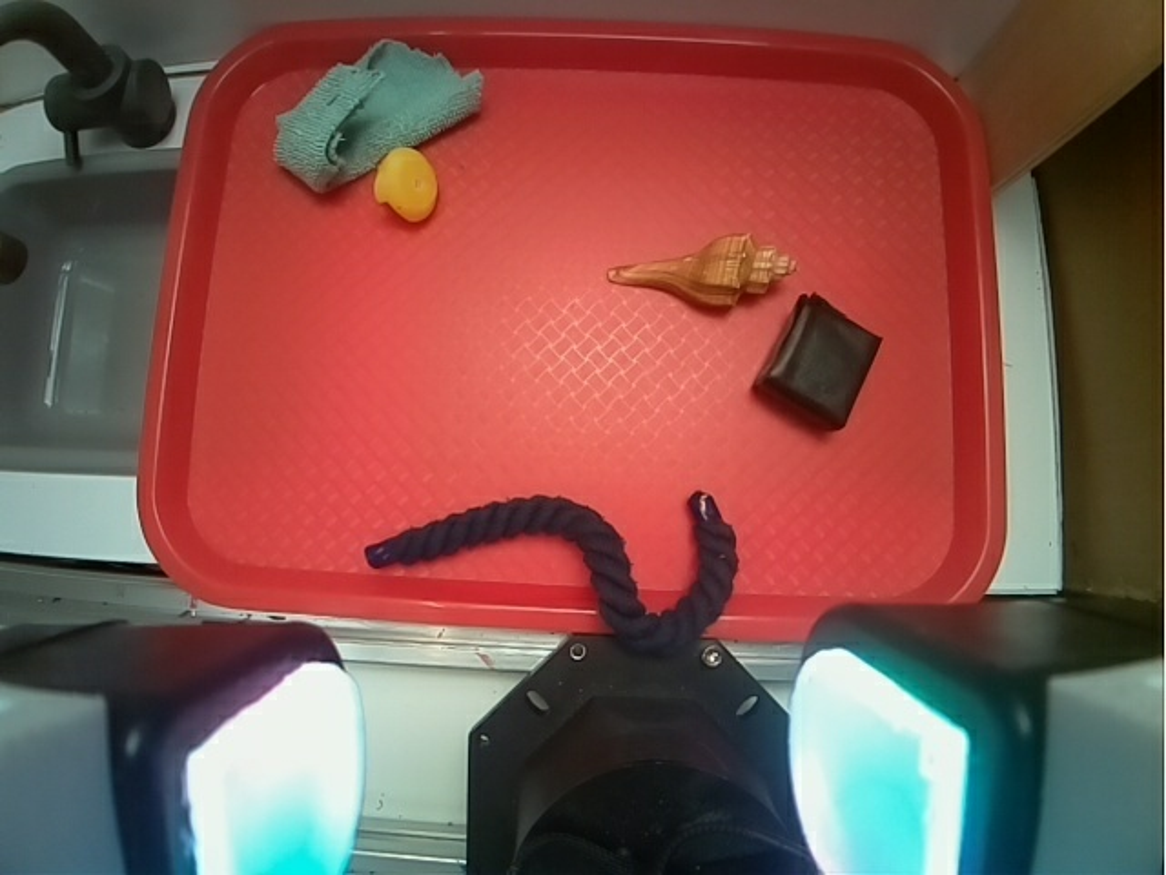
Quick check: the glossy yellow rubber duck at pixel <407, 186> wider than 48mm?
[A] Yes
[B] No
[B] No
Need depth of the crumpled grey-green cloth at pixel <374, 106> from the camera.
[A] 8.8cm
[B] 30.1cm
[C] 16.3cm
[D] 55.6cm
[B] 30.1cm
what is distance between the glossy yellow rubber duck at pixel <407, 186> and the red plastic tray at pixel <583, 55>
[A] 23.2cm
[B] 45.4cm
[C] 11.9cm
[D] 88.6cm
[C] 11.9cm
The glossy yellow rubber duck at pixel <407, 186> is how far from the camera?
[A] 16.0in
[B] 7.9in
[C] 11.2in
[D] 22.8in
[C] 11.2in
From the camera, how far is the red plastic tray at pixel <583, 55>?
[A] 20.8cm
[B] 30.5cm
[B] 30.5cm
